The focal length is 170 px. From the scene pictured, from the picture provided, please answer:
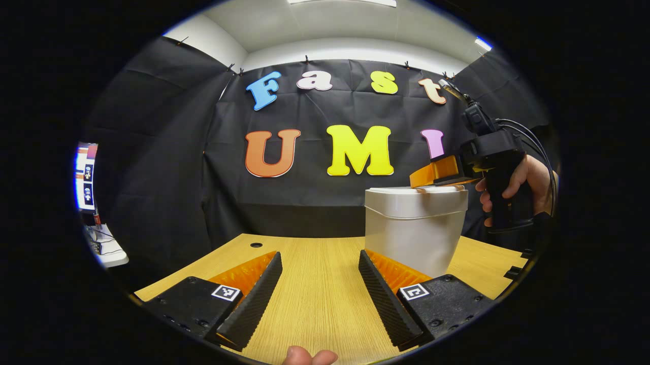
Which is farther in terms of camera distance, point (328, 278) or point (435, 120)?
point (435, 120)

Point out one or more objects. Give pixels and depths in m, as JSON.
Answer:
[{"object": "white desktop garbage bin", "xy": [414, 233], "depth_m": 0.233}, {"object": "wooden desk", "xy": [315, 284], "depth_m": 0.355}]

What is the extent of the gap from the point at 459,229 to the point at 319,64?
47.88 inches

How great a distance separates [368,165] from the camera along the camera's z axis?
0.772 meters

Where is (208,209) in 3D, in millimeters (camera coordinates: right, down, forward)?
(-635, 150, 728)

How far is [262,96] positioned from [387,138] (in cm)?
78.4

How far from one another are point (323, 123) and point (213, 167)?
0.652 metres

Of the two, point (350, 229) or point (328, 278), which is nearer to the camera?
point (328, 278)

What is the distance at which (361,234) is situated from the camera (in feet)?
2.525

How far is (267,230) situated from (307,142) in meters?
0.555

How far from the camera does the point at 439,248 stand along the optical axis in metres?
0.235

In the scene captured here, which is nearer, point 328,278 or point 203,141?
point 328,278

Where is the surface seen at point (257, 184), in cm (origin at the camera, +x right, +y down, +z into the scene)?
(-33.6, -0.3, 77.3)

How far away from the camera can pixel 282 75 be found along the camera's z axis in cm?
79.6

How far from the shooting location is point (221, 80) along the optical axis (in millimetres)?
700

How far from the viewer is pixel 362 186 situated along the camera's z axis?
0.764 m

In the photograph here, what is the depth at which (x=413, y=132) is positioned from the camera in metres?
0.758

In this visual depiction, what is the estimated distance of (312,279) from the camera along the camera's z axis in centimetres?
38.2
